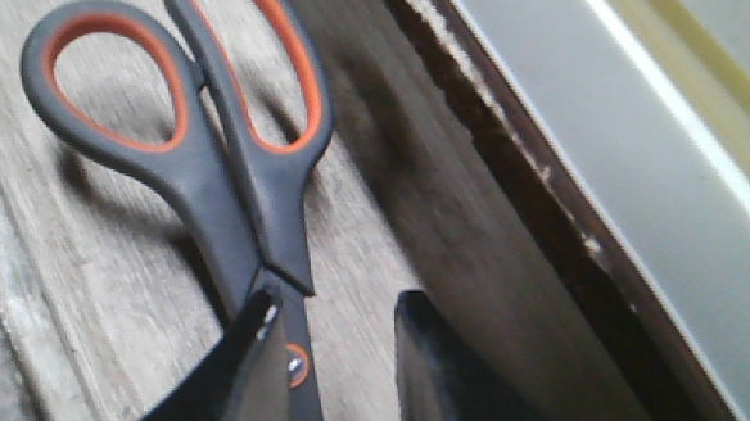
The off-center distance of the scissors at (x=234, y=197) from the gripper centerline is 2.8cm left.
Along the tool axis, the scissors at (x=234, y=197) sits beyond the tool tip by 5.2cm.
Looking through the wrist camera, the vertical separation between the gripper's forward line and the scissors at (x=234, y=197) is 0.6cm up.
